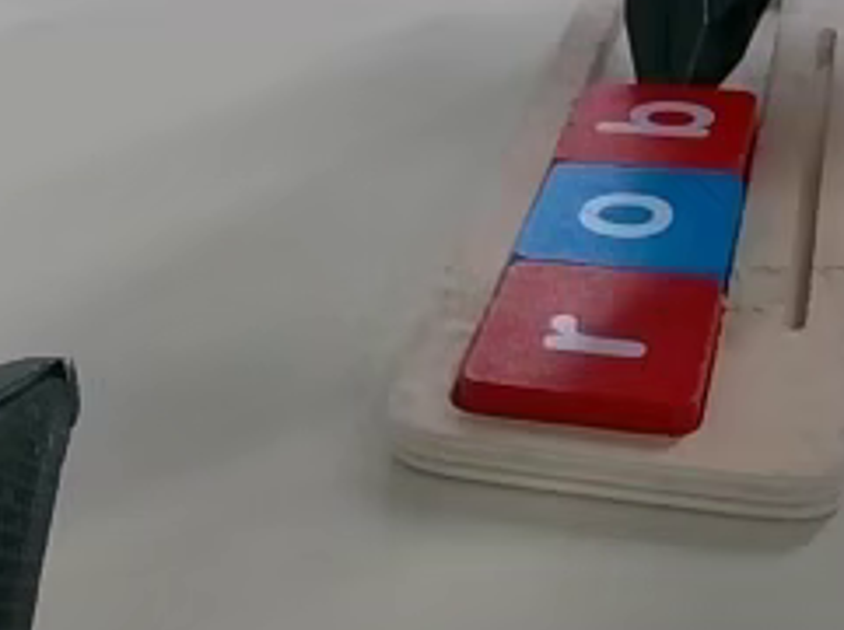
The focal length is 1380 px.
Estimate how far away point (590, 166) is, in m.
0.212
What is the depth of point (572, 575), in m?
0.157
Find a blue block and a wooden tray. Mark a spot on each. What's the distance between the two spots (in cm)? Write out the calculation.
Blue block: at (597, 215), depth ≈ 20.1 cm
Wooden tray: at (768, 460), depth ≈ 16.0 cm
Offset across the image ≈ 3.6 cm
Depth offset = 20.1 − 16.0 = 4.1 cm
Distance = √(offset across the image² + depth offset²) = √(3.6² + 4.1²) = 5.5 cm
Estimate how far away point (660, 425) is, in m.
0.165
